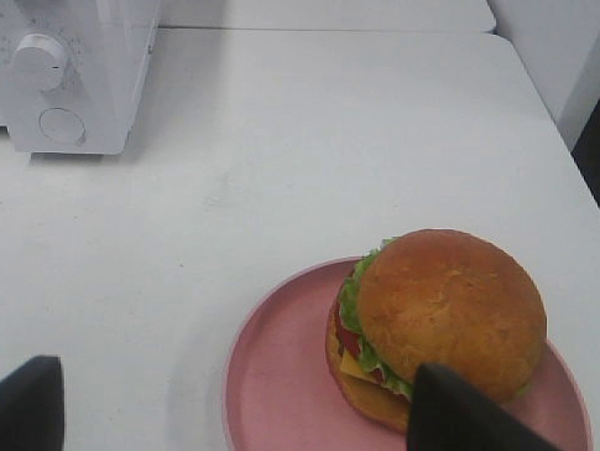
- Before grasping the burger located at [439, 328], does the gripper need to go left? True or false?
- false
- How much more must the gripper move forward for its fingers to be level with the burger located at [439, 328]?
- around 17.1 centimetres
